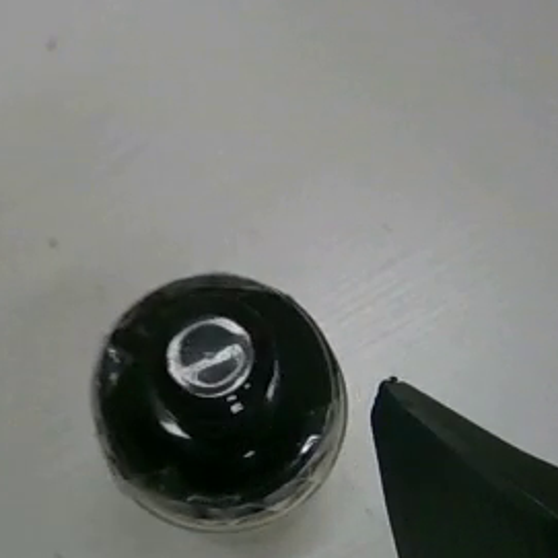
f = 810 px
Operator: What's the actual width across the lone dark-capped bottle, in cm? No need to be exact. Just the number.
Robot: 6
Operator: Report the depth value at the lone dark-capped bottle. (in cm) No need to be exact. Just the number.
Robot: 18
